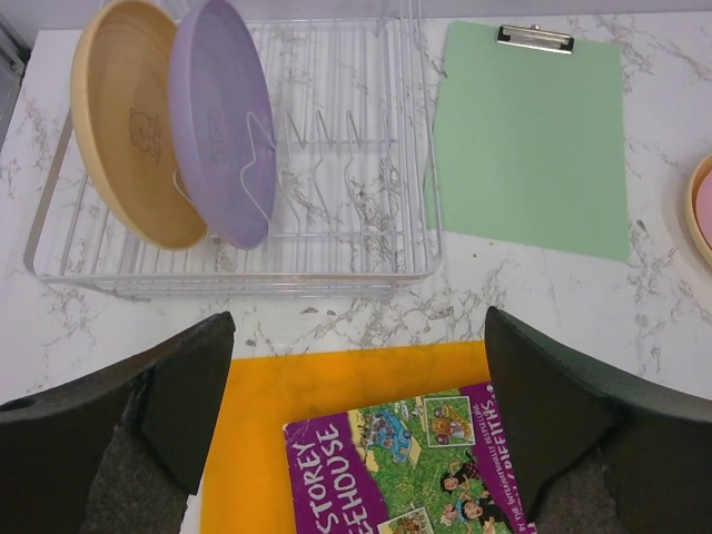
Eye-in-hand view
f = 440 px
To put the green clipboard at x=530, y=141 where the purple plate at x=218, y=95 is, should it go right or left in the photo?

left

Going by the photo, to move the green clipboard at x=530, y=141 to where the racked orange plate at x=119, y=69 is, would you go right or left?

left

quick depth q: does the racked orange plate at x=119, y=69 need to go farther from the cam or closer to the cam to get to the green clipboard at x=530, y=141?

farther

